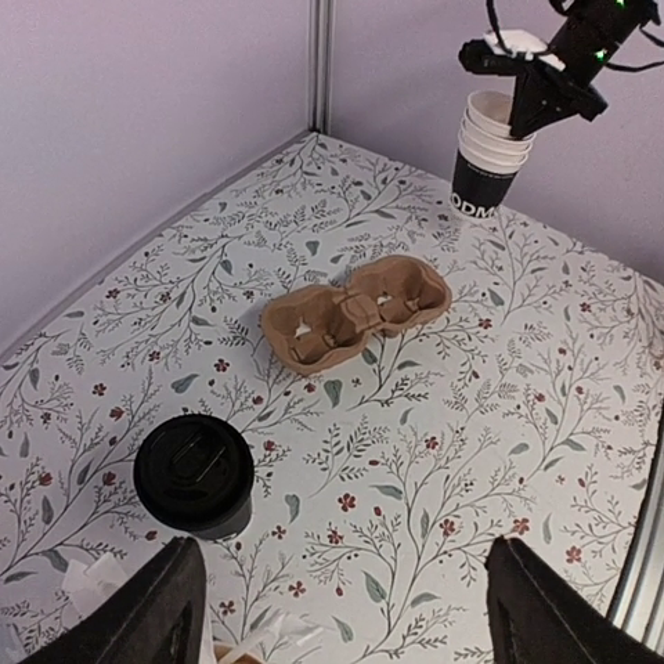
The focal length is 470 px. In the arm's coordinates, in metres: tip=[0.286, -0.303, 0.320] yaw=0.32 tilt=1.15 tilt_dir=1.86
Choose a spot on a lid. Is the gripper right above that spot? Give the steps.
Lid: pixel (192, 466)
Spot straight below the gripper: (320, 632)
Gap right in the picture: about -0.092 m
Gap up in the picture: about 0.101 m
Picture right, in the arm's axes = (cos(yaw), sin(yaw)) = (cos(0.32), sin(0.32)) = (0.949, 0.315)
Picture up, in the arm's axes = (-sin(yaw), cos(yaw)) = (-0.315, 0.949)
Move = gap right * picture right + gap up * picture up = -0.092 * (0.949, 0.315) + 0.101 * (-0.315, 0.949) = (-0.119, 0.067) m
New position = tip + move = (0.286, -0.303) + (-0.119, 0.067) = (0.167, -0.236) m
Distance to move = sqrt((-0.119)^2 + 0.067^2) = 0.137 m
Lined up (within 0.02 m)? 0.137 >= 0.02, so no
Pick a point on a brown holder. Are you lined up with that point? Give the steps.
Brown holder: pixel (316, 325)
Spot straight below the gripper: (320, 632)
Gap right in the picture: about -0.014 m
Gap up in the picture: about 0.324 m
Picture right, in the arm's axes = (cos(yaw), sin(yaw)) = (cos(0.32), sin(0.32)) = (0.949, 0.315)
Picture up, in the arm's axes = (-sin(yaw), cos(yaw)) = (-0.315, 0.949)
Move = gap right * picture right + gap up * picture up = -0.014 * (0.949, 0.315) + 0.324 * (-0.315, 0.949) = (-0.115, 0.303) m
New position = tip + move = (0.286, -0.303) + (-0.115, 0.303) = (0.171, 0.000) m
Distance to move = sqrt((-0.115)^2 + 0.303^2) = 0.324 m
Lined up (within 0.02 m)? 0.324 >= 0.02, so no
